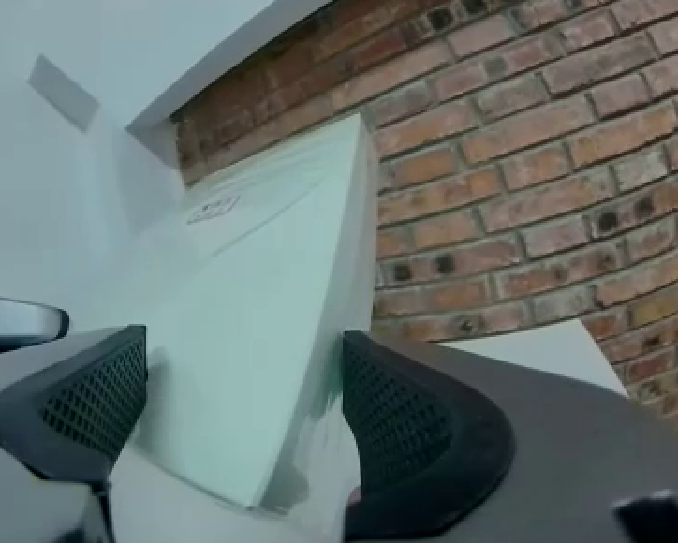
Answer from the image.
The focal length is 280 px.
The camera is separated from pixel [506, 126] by 16.4 inches.
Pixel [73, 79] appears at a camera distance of 15.1 inches.
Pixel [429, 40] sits 15.8 inches from the camera.
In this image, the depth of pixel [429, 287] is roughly 21.3 inches.
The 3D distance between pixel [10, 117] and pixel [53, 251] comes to 15.3 inches.
